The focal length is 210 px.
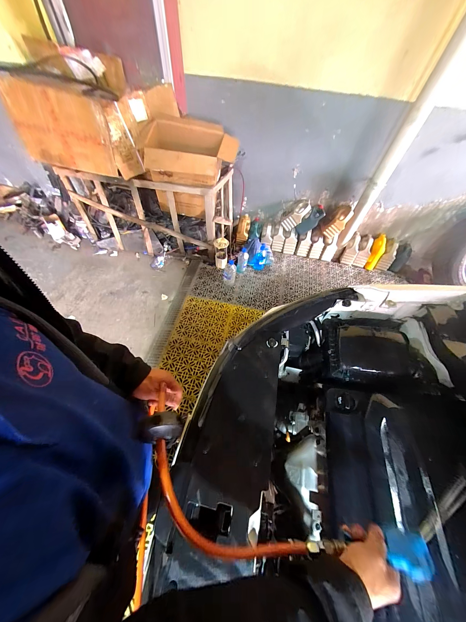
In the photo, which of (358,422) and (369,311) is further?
(369,311)

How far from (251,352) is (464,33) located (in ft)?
6.94

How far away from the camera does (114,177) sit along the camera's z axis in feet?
4.58

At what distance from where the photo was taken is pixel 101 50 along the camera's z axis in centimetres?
106.6

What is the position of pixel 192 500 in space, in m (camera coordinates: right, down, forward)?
(-0.093, 0.439, 0.486)

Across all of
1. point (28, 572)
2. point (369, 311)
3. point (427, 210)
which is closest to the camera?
point (28, 572)

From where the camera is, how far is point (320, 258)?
219.5 centimetres

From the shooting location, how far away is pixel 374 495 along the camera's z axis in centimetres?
51.3

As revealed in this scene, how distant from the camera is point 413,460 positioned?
1.788 ft

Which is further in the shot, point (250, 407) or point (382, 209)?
point (382, 209)

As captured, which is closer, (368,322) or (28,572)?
(28,572)

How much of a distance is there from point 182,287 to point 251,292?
0.61m

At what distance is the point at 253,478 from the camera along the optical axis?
498 mm

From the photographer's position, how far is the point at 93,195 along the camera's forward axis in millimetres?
1803

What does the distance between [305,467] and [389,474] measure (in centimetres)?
26.7

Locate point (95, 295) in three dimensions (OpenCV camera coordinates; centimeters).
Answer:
(-116.7, -13.4, 178.0)

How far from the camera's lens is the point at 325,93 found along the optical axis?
5.238 ft

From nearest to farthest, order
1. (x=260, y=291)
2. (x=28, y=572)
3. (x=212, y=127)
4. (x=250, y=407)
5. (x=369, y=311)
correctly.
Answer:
(x=28, y=572) → (x=250, y=407) → (x=369, y=311) → (x=212, y=127) → (x=260, y=291)

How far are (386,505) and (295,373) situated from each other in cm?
50.2

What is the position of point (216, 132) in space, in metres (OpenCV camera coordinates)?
(-0.105, -1.165, 1.368)

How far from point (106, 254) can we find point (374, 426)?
7.377 ft

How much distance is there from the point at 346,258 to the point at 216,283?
1.41 m

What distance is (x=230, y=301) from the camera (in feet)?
5.80
